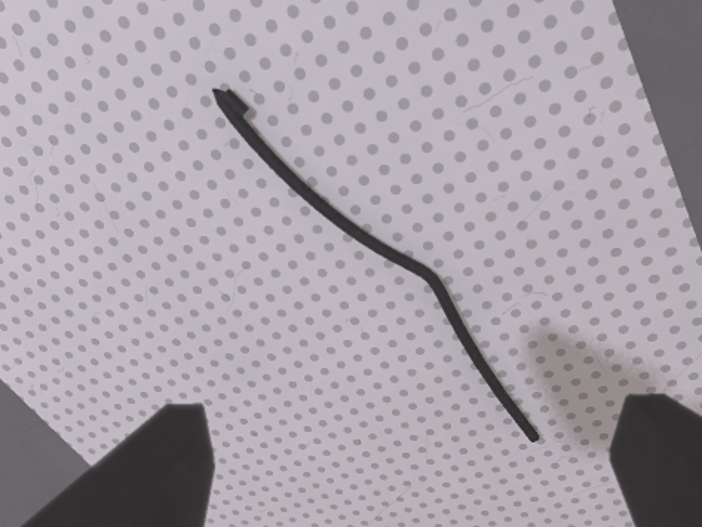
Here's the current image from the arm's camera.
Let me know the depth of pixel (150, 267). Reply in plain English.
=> Roughly 0.229 m.
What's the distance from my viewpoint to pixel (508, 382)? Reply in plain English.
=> The depth is 0.236 m.
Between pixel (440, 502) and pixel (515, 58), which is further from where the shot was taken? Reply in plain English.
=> Pixel (440, 502) is deeper.
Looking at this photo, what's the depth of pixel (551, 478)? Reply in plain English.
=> About 0.259 m from the camera.
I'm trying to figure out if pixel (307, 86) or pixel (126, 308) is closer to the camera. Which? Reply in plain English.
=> Pretty sure it's pixel (307, 86).
